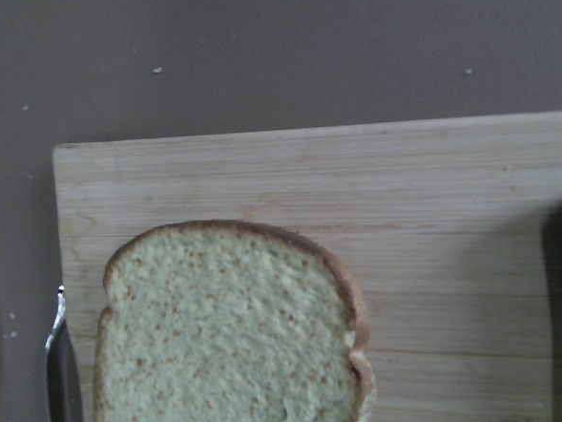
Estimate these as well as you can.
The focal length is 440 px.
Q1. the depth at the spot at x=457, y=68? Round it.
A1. around 7 inches

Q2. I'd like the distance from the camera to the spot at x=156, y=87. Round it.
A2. around 8 inches

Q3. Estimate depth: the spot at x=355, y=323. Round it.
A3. around 6 inches

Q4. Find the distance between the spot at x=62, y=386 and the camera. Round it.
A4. around 9 inches

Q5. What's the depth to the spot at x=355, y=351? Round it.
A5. around 6 inches

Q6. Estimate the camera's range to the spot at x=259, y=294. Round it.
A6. around 6 inches

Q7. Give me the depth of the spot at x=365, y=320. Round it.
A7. around 6 inches

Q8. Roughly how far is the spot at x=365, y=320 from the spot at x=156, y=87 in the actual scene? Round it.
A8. around 5 inches

